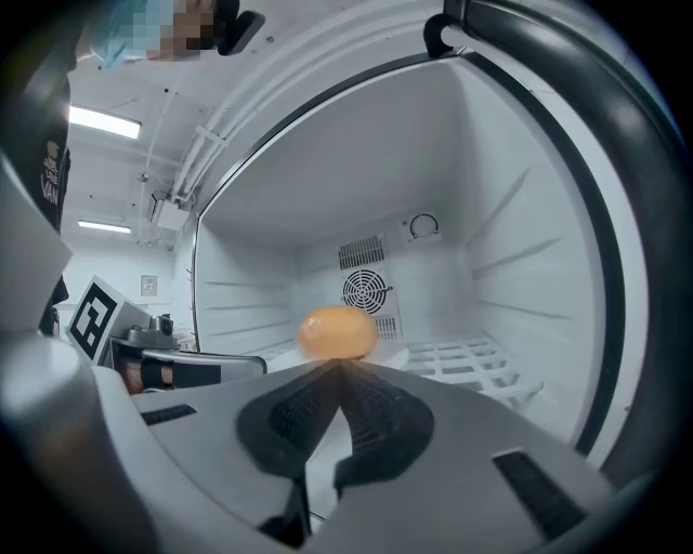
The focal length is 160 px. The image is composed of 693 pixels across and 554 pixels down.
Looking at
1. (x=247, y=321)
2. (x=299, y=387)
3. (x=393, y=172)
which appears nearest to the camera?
(x=299, y=387)

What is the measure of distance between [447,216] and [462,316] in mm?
160

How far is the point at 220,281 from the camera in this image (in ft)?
0.760

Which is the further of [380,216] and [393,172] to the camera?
[380,216]

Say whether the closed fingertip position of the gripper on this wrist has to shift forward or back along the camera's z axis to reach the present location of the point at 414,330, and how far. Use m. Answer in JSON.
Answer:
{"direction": "forward", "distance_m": 0.145}

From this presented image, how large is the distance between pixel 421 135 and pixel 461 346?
242 millimetres

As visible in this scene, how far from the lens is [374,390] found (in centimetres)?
7.9

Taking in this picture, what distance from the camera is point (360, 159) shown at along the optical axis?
0.159 metres

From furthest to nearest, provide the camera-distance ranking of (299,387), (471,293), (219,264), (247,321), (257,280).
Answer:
(257,280) > (247,321) > (219,264) > (471,293) > (299,387)

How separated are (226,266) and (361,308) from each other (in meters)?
0.248

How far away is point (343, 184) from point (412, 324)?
0.237 m

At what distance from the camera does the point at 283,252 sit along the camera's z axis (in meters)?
0.364

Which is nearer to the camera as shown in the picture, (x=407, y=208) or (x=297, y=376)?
(x=297, y=376)

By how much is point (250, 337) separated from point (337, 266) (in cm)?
21.0

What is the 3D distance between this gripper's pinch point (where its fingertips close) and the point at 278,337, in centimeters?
25.1

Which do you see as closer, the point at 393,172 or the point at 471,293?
the point at 393,172

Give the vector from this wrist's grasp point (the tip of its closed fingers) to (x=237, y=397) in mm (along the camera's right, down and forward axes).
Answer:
(-36, -4, -55)

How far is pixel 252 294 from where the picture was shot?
28.2 cm

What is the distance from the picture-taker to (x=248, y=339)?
256 mm

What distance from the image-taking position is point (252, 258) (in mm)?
294

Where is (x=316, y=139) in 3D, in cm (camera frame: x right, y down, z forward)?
(-2.5, -13.5, 12.9)

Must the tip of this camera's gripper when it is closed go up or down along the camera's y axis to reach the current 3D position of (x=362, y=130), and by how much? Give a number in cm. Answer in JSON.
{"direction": "up", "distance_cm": 19.4}

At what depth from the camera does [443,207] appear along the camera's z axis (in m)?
0.231

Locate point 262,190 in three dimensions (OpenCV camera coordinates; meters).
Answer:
(-0.105, -0.116, 0.188)

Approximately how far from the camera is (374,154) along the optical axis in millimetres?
152

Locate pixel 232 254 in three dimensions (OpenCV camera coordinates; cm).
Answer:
(-19.5, -4.2, 25.7)

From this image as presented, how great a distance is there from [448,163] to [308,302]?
0.346m
